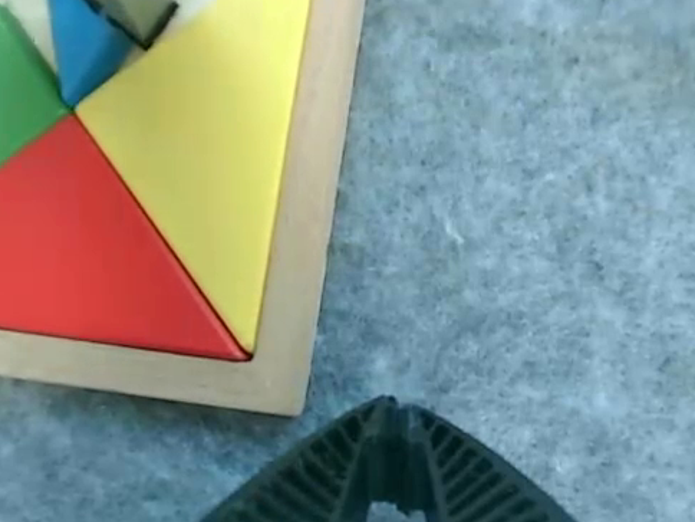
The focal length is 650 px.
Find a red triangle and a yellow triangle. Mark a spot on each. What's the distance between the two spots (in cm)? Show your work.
Red triangle: pixel (68, 259), depth ≈ 13.7 cm
Yellow triangle: pixel (188, 122), depth ≈ 13.9 cm
Gap in the image plane ≈ 3.8 cm
Depth gap = 13.9 − 13.7 = 0.2 cm
Straight-line distance = √(gap in the image plane² + depth gap²) = √(3.8² + 0.2²) = 3.8 cm
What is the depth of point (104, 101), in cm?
14.1
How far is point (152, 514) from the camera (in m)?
0.14
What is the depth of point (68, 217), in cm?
13.9
